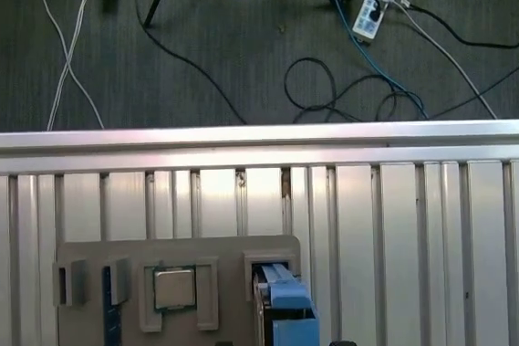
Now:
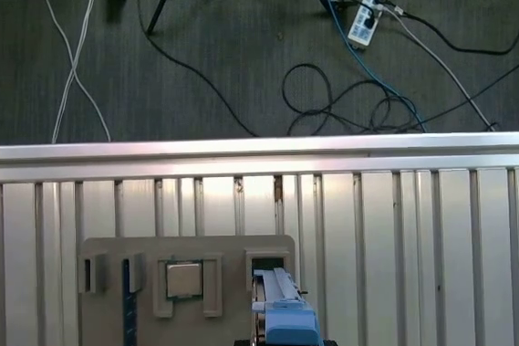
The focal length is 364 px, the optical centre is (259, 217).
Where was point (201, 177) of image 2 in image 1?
[198, 170]
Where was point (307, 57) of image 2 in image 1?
[310, 50]
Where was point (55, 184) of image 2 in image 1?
[32, 178]
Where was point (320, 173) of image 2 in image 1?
[334, 165]
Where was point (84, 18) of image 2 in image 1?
[79, 9]
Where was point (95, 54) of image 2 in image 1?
[90, 47]
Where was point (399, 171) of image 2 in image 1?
[422, 162]
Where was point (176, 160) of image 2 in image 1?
[170, 150]
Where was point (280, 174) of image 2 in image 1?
[288, 166]
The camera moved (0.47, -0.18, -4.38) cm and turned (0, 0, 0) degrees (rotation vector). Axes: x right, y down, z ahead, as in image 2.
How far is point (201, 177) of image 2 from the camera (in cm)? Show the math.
Match in image 1: (198, 170)
Lens distortion: small
Without the rotation = (198, 170) rotated by (0, 0, 0) degrees = (198, 170)
Disparity in y = 170 − 177 = -7 px, too small to triangulate
Depth ≈ 36.5 cm
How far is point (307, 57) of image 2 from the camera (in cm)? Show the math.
Match in image 1: (310, 50)
Lens distortion: small
Without the rotation = (310, 50) rotated by (0, 0, 0) degrees = (310, 50)
Disparity in y = 50 − 57 = -7 px, too small to triangulate
Depth ≈ 121.0 cm
